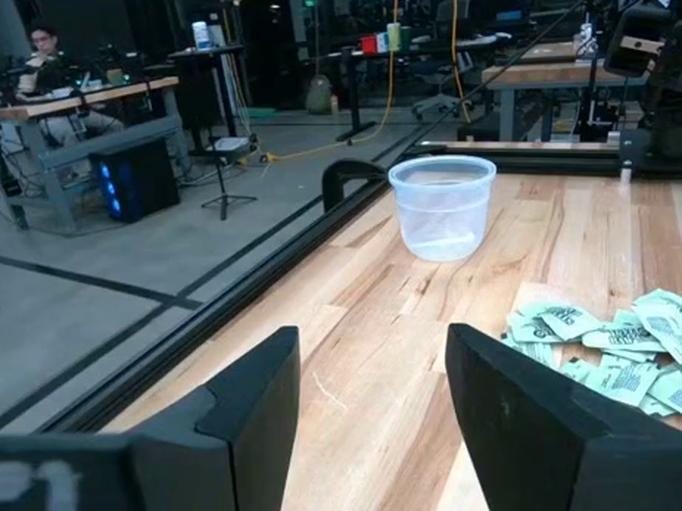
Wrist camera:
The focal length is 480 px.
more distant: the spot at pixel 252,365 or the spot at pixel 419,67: The spot at pixel 419,67
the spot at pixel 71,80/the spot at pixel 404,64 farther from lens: The spot at pixel 404,64
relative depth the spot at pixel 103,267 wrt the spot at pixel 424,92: -2.10 m
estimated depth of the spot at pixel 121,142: 3.14 m
